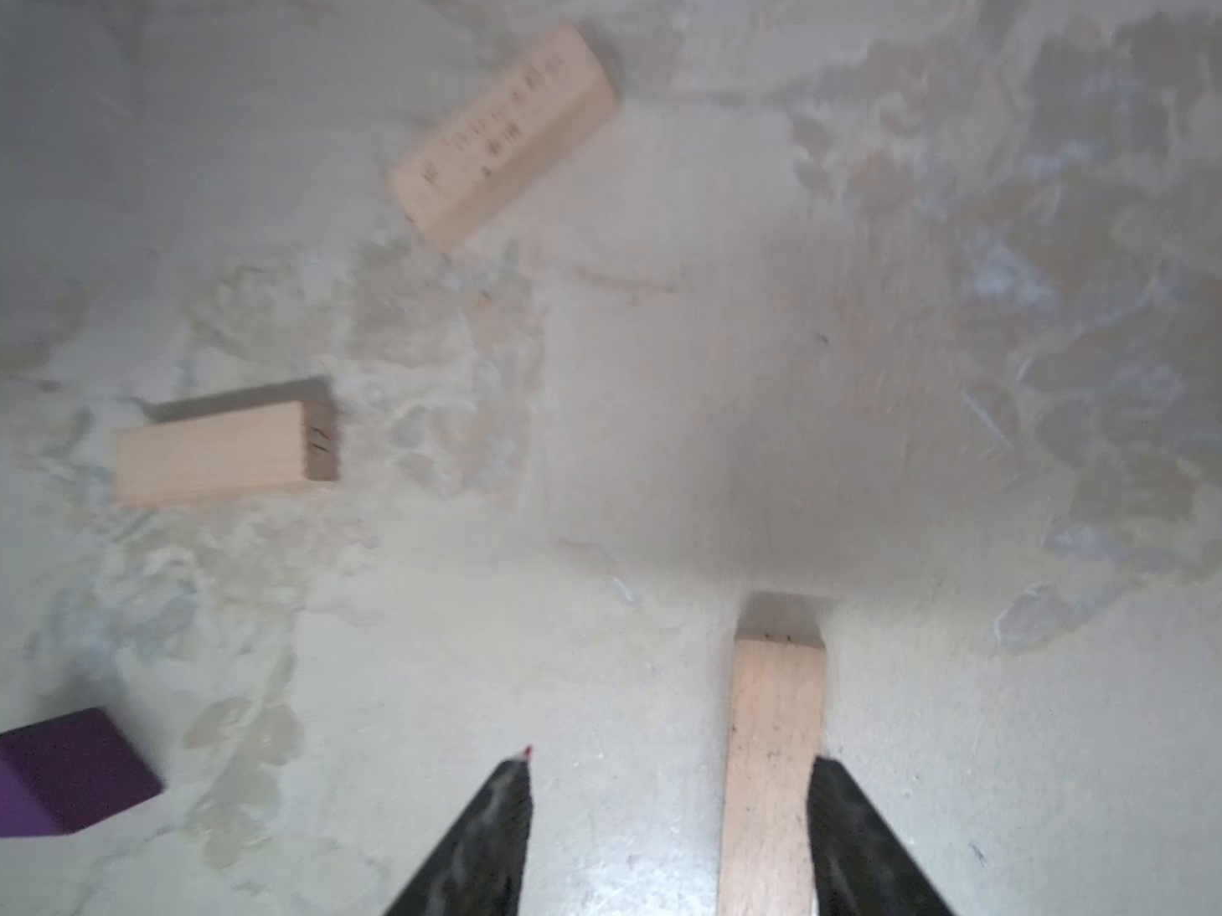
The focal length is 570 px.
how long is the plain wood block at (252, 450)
7.8 centimetres
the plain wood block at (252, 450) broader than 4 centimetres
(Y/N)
N
